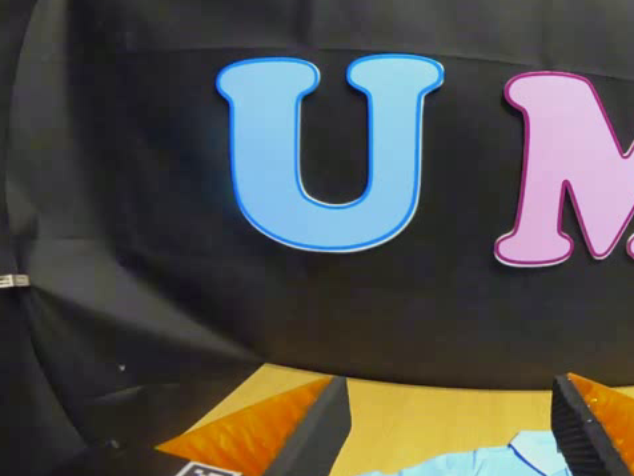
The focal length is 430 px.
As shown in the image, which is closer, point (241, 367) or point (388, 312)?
point (388, 312)

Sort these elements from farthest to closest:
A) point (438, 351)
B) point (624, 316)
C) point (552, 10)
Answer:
point (438, 351), point (624, 316), point (552, 10)

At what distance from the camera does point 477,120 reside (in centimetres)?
53.7

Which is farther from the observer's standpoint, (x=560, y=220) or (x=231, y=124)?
(x=231, y=124)

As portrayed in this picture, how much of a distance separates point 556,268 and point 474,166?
0.715 ft

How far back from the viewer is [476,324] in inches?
25.92

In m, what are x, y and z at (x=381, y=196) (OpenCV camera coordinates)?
(0.090, -0.066, 0.602)

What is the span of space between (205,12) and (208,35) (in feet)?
0.153

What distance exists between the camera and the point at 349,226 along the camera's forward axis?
0.630 m

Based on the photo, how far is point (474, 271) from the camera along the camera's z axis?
0.610m

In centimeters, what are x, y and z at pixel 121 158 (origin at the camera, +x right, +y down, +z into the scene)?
(-37.0, -14.5, 72.2)

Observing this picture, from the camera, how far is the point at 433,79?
53.4 centimetres

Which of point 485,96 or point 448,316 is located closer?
point 485,96

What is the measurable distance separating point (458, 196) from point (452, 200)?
11 millimetres

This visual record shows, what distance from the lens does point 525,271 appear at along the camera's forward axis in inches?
23.04

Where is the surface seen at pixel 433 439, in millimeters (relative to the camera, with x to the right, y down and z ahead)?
(157, 377, 619)

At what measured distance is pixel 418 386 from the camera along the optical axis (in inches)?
31.24

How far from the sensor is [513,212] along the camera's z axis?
1.832 ft

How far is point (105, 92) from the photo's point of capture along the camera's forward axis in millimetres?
687

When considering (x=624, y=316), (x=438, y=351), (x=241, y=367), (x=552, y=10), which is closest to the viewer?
(x=552, y=10)

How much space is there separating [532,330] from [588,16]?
0.572 metres

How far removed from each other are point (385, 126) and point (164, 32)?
1.397 ft

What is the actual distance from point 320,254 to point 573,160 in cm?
40.8
